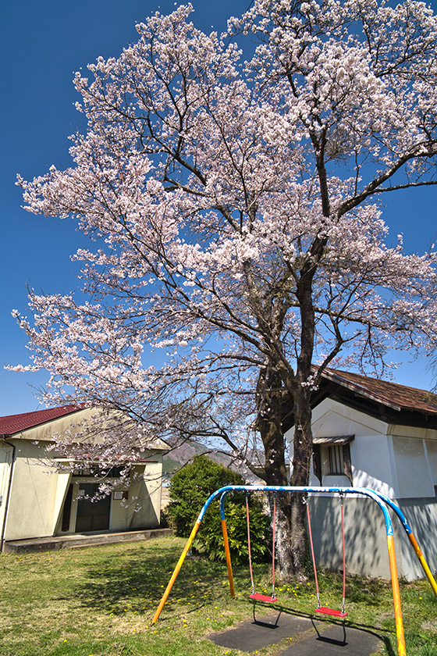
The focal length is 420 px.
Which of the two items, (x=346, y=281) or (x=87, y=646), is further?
(x=346, y=281)

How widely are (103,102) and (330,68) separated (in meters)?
4.67

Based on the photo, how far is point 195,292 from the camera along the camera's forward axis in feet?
24.8

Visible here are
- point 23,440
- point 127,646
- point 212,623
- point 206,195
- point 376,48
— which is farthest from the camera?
point 23,440

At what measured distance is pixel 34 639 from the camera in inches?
217

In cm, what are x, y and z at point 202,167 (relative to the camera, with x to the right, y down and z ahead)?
(-39, -387, 1020)

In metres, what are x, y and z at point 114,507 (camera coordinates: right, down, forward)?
(-4.12, 7.08, 16.69)

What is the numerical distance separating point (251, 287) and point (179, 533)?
12.1 metres

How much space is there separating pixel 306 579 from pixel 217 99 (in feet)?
32.9

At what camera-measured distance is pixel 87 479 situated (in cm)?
1580

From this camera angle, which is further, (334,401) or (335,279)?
(334,401)

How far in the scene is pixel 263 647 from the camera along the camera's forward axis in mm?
5297

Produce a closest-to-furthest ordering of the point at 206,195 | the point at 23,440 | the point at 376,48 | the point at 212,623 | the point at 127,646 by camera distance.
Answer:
the point at 127,646
the point at 212,623
the point at 376,48
the point at 206,195
the point at 23,440

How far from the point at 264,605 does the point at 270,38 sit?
1012 centimetres

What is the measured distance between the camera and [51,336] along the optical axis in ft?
26.0

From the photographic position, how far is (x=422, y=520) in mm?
9555

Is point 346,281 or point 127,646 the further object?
point 346,281

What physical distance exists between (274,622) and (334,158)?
8.65 m

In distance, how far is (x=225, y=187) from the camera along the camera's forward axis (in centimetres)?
938

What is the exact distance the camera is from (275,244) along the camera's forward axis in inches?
308

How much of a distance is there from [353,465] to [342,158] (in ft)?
23.2

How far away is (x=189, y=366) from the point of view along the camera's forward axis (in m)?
8.22

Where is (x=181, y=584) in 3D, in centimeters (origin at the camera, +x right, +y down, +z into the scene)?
(-77, 530, 873)
